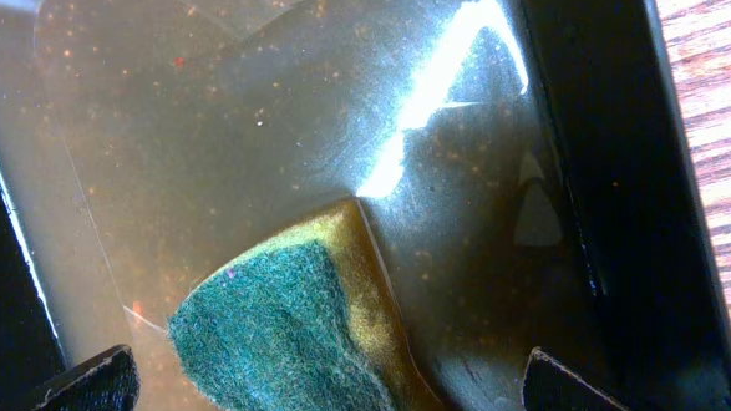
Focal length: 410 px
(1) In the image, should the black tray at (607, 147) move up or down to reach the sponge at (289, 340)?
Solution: down
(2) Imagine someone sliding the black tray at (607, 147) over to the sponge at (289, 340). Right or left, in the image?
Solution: left
